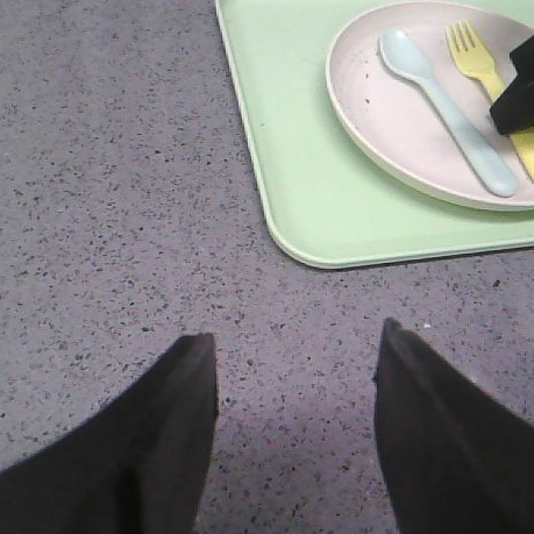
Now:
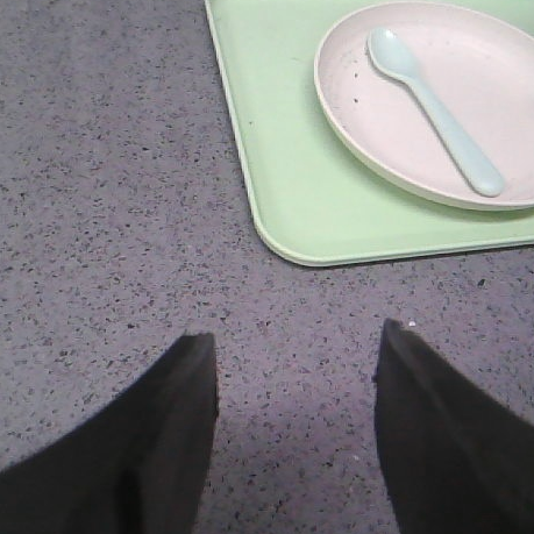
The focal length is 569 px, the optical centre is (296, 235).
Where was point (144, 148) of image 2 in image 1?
[157, 151]
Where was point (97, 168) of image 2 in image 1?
[110, 171]
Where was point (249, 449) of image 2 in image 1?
[265, 453]
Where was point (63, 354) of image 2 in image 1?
[78, 358]
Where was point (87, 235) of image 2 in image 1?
[101, 239]
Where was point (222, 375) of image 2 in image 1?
[237, 378]
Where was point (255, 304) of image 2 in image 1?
[269, 306]
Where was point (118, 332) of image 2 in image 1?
[133, 335]
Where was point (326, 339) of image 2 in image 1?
[340, 341]
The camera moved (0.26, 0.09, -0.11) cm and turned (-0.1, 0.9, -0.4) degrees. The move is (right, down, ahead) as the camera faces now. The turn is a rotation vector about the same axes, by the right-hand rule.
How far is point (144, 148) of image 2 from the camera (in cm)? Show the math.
Match in image 1: (157, 151)
Lens distortion: small
Corrected for the turn = (157, 151) rotated by (0.1, -0.9, 0.4) degrees = (148, 149)
Shift in x = 148 − 144 = 4 px, too small to triangulate
Estimated depth ≈ 34.7 cm
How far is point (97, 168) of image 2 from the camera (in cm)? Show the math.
Match in image 1: (110, 171)
Lens distortion: small
Corrected for the turn = (110, 171) rotated by (0.1, -0.9, 0.4) degrees = (100, 168)
Shift in x = 100 − 97 = 3 px, too small to triangulate
Estimated depth ≈ 33.2 cm
